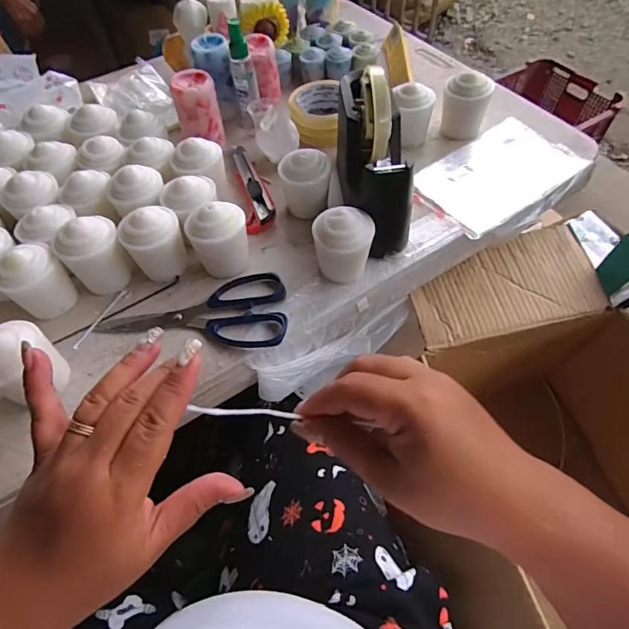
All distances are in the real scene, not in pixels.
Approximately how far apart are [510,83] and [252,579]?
1.77 metres

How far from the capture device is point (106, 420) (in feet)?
0.71

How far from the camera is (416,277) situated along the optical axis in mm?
467

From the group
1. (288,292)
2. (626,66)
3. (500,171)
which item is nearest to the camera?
(288,292)

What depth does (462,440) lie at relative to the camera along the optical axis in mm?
194

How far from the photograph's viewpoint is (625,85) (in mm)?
1947

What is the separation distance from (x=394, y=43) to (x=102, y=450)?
2.255 ft

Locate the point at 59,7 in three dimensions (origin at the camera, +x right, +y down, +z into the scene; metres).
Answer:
(-0.966, -1.164, 1.628)

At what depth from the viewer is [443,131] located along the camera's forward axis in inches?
21.91

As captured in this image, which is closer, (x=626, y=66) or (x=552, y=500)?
(x=552, y=500)

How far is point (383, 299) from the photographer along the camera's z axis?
17.89 inches

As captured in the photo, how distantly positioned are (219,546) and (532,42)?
8.927 ft

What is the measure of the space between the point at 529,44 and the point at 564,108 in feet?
3.26

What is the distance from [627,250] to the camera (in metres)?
0.54

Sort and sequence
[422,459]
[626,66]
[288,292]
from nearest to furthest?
[422,459] → [288,292] → [626,66]

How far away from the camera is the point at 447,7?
7.698 feet

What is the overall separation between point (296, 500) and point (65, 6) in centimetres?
204.7

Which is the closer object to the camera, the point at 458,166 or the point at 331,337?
the point at 331,337

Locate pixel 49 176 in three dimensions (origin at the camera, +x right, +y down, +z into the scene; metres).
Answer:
(-0.288, -0.150, 0.466)

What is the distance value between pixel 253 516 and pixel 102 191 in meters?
0.37

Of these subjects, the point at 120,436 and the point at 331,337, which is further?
the point at 331,337

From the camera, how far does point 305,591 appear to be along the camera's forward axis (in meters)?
0.38

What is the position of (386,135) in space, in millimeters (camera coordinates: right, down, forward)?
(69, -170, 407)
